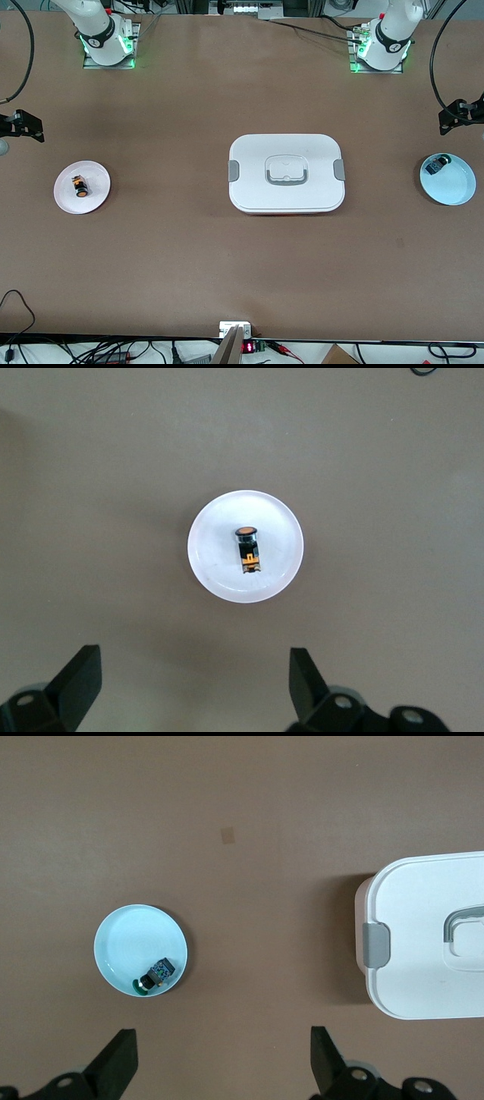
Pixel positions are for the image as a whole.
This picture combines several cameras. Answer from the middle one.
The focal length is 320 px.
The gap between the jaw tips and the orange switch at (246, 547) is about 34.0cm.
